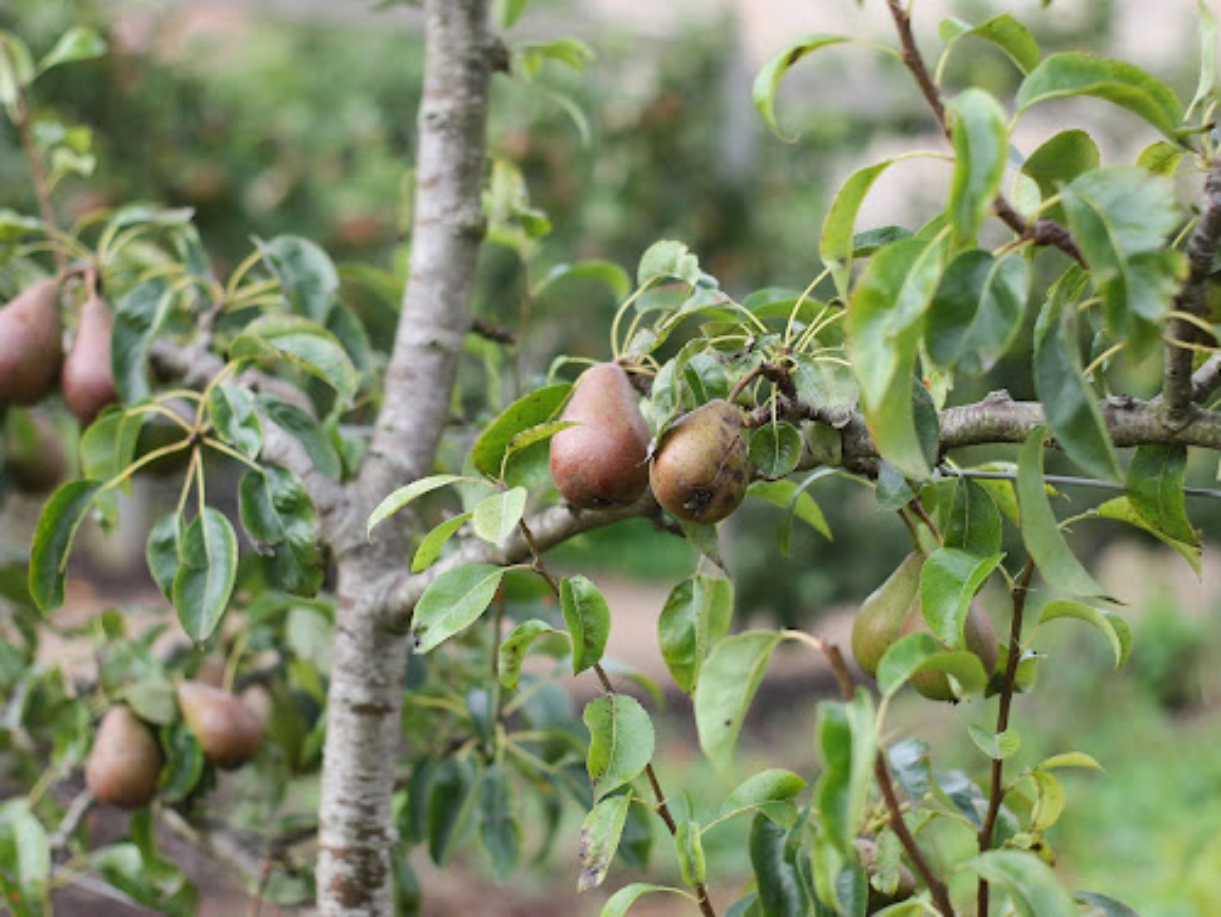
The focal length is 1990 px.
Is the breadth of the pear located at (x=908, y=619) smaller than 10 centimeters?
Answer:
yes
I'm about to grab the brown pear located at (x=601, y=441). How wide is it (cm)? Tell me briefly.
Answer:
The brown pear located at (x=601, y=441) is roughly 5.0 centimeters across.
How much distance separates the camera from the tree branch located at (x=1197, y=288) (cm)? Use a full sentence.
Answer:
Relative to the camera, the tree branch located at (x=1197, y=288) sits at a depth of 95.9 centimeters.
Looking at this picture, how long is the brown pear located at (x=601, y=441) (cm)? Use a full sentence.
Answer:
The true length of the brown pear located at (x=601, y=441), not its pixel size, is 7.6 centimeters.
